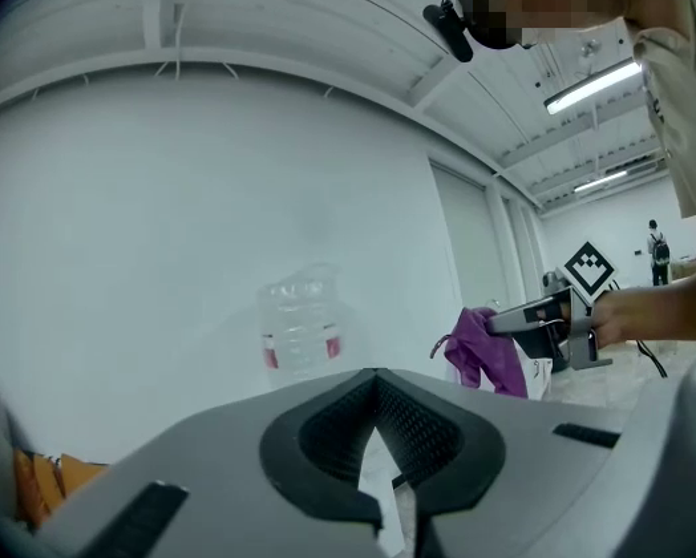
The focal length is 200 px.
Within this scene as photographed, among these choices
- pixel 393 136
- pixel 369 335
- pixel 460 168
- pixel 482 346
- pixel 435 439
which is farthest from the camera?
pixel 460 168

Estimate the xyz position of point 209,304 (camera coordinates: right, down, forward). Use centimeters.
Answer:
(-58.1, 11.2, 76.5)

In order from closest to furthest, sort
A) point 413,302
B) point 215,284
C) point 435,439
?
1. point 435,439
2. point 215,284
3. point 413,302

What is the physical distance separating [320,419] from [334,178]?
1.268 metres

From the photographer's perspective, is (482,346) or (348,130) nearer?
(482,346)

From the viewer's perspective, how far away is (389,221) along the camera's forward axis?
1.289 m

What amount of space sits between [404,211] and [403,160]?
1.769ft

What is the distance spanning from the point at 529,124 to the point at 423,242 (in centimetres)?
243.2

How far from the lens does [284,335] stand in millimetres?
581

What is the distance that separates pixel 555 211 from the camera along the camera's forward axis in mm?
3045

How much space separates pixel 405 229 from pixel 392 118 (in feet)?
3.948

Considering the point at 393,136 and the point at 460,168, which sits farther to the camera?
the point at 460,168

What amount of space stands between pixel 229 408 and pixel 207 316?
872 mm

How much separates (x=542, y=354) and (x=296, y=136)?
4.786ft

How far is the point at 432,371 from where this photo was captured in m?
1.233

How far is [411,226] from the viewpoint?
1.374 meters

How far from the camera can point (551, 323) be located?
181 millimetres

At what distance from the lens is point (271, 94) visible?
1.030 m

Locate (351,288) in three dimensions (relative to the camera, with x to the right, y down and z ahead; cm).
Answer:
(1.7, 5.4, 107.6)

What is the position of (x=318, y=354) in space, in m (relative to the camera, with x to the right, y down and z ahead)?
(-0.092, 0.226, 0.588)

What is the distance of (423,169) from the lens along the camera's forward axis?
160.0cm

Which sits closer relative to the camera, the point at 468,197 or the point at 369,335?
the point at 369,335

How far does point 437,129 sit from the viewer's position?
1.624 m
